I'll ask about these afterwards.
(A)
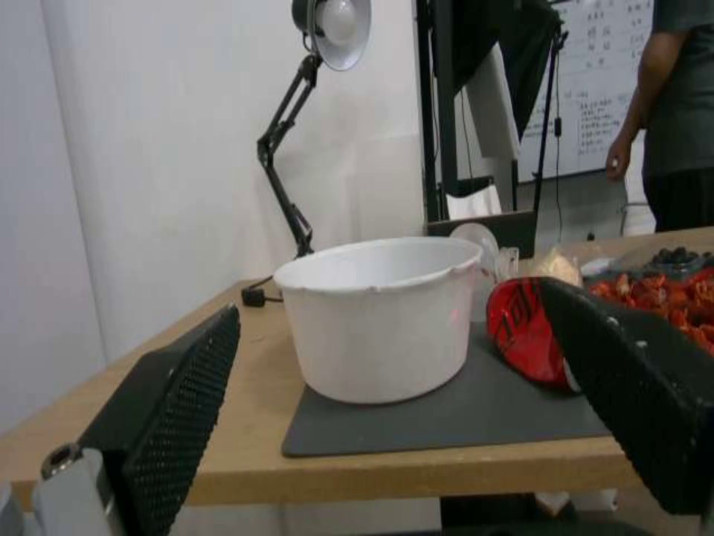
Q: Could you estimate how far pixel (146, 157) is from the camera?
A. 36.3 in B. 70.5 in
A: A
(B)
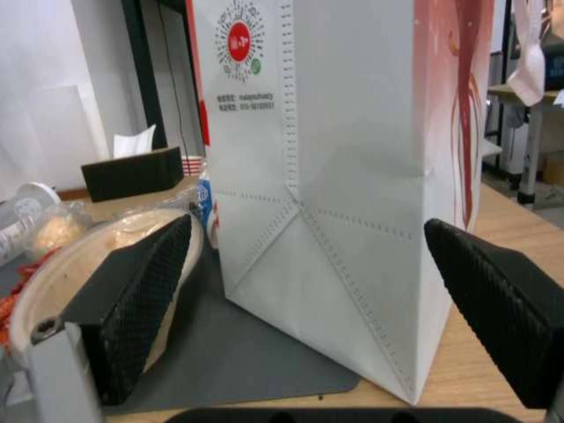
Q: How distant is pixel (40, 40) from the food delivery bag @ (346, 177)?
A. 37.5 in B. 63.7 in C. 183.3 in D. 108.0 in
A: A
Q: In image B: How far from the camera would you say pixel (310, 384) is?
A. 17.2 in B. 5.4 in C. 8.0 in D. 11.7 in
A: C
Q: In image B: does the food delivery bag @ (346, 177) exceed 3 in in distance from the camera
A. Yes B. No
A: A
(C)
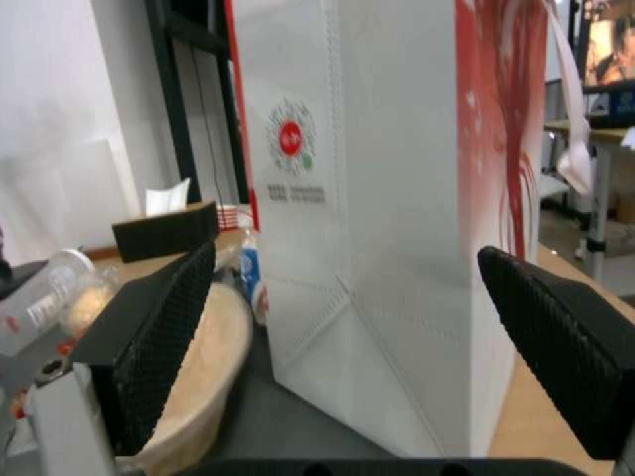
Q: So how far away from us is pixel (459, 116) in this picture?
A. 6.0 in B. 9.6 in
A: A
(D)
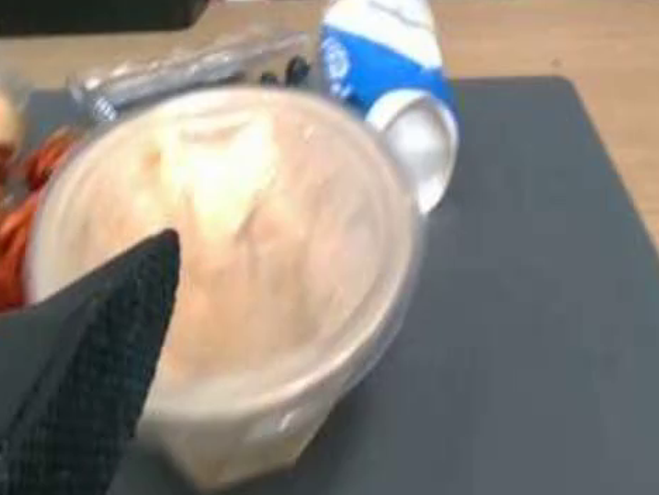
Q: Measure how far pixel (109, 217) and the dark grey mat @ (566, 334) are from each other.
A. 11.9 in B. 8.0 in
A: B
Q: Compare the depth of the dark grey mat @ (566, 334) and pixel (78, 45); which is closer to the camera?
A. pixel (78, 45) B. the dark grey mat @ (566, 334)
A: B
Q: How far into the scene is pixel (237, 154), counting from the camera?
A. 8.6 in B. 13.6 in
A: B
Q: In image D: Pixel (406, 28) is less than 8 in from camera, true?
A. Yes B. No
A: B
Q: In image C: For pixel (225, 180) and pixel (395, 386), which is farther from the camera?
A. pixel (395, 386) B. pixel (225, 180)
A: B
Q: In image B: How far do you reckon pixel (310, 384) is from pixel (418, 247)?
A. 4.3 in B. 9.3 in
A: A
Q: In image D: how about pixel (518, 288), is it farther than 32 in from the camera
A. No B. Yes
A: A
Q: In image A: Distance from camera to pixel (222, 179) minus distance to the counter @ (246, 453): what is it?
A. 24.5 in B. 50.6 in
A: A
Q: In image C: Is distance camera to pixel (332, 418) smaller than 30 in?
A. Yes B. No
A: A
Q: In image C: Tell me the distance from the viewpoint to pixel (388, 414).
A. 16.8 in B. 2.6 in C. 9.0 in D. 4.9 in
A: C
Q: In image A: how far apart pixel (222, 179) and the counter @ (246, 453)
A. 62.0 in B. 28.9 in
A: B
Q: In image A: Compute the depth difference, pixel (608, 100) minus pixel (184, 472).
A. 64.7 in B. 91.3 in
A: B
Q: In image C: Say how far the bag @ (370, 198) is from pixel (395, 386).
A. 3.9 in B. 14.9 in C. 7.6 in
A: A
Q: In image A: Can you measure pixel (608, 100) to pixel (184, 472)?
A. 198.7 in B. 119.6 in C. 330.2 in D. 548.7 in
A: B
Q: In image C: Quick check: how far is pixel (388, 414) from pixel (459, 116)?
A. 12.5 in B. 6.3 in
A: B
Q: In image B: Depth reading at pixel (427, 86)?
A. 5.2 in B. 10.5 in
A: A
